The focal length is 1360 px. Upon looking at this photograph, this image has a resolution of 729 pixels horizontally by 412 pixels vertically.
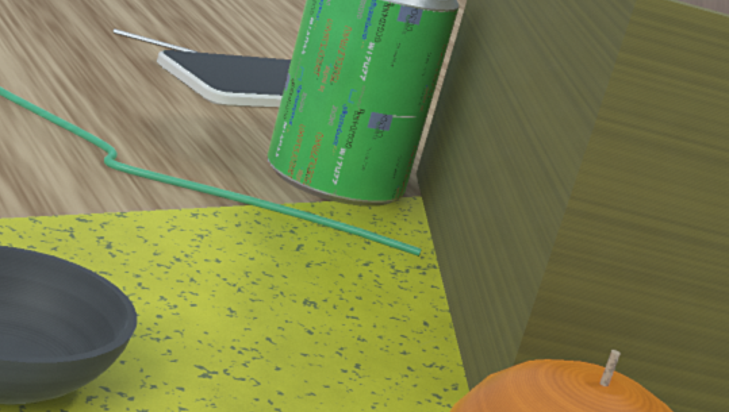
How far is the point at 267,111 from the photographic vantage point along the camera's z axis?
797 mm

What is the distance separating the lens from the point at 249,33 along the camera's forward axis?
37.84 inches

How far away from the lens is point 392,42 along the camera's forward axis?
2.133 ft

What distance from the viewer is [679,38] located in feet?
1.407

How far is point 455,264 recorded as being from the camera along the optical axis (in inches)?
23.65

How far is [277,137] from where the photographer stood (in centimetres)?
68.9

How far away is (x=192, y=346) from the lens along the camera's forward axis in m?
0.497
